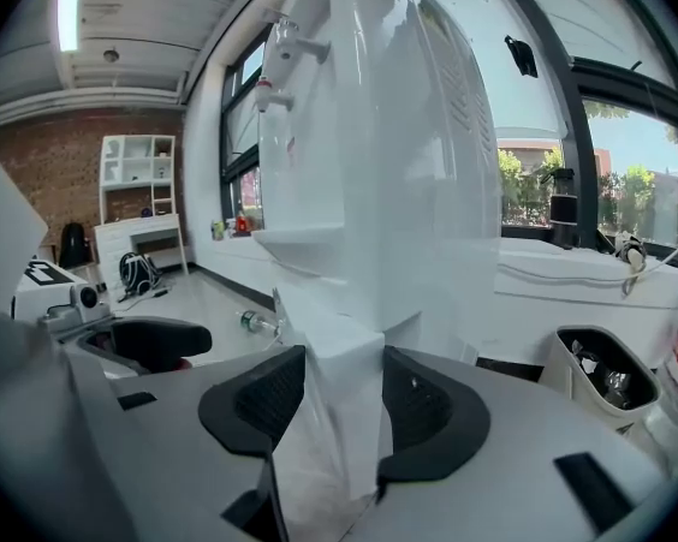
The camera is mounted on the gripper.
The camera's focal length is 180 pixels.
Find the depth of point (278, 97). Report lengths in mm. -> 191
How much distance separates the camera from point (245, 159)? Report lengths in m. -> 1.293
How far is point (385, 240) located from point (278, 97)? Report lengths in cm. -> 27.8
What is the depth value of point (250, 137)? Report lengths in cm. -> 121.1
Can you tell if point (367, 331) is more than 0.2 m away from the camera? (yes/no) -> No.
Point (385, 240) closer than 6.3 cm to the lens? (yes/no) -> No.
